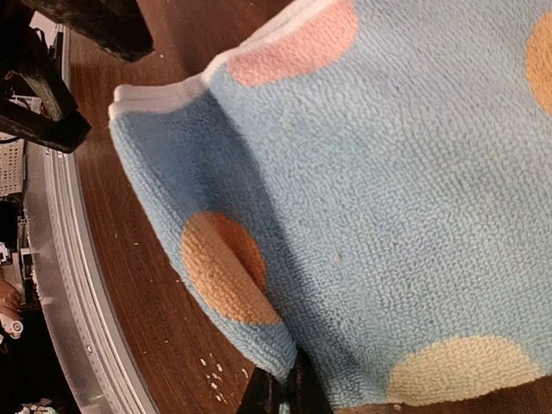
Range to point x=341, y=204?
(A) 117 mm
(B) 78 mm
B
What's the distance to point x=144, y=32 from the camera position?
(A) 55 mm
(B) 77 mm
B
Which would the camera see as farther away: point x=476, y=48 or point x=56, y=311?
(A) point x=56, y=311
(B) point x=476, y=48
A
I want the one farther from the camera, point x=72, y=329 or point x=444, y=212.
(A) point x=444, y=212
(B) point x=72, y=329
B
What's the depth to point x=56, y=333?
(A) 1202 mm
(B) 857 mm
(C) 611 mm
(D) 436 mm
D
